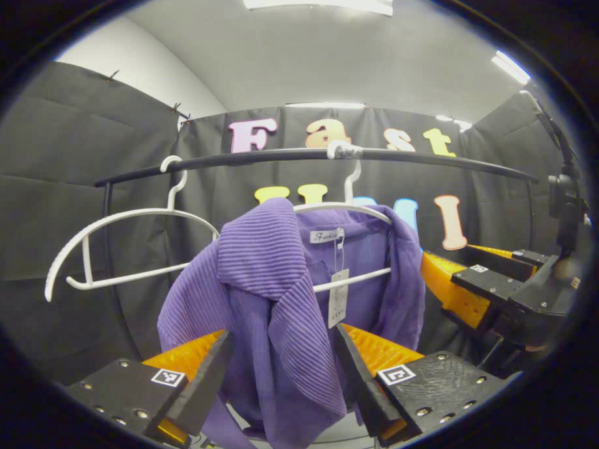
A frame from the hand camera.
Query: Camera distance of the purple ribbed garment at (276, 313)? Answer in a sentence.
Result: In this image, the depth of the purple ribbed garment at (276, 313) is roughly 13.7 cm.
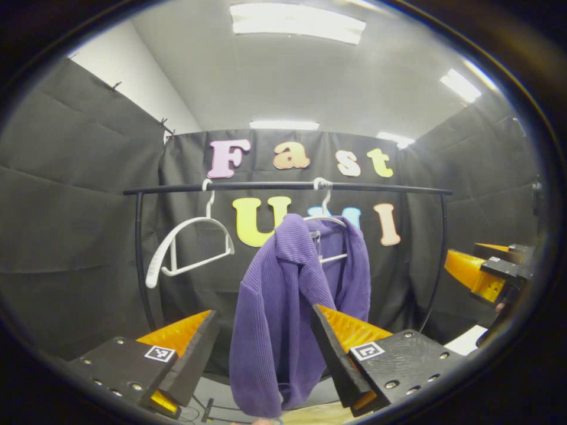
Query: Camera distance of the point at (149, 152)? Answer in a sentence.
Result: In this image, the depth of the point at (149, 152) is roughly 99.6 cm.
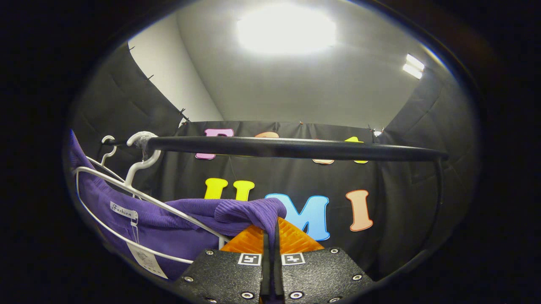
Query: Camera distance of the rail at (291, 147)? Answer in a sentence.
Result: In this image, the depth of the rail at (291, 147) is roughly 10.6 cm.
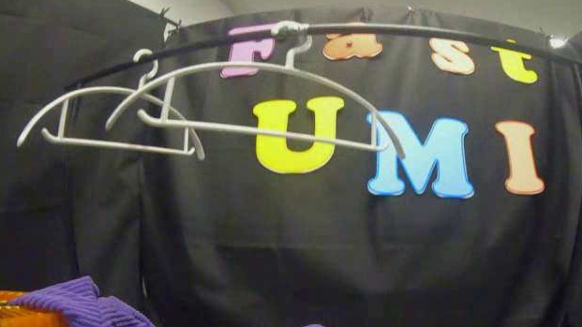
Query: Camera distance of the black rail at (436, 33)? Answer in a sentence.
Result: In this image, the depth of the black rail at (436, 33) is roughly 33.3 cm.
